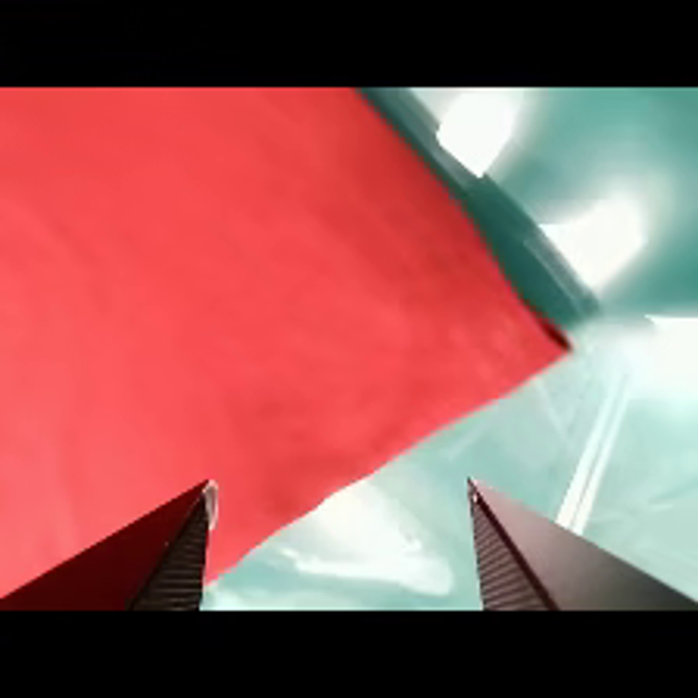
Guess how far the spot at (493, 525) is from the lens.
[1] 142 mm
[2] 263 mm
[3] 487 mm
[1]
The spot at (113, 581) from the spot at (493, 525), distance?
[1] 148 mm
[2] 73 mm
[2]
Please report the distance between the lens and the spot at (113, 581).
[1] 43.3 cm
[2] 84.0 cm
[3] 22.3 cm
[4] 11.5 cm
[4]
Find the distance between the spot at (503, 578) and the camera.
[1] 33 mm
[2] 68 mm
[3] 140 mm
[3]
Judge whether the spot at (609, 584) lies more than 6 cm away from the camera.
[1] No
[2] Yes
[2]
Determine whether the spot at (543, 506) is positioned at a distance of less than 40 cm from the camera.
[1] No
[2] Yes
[2]
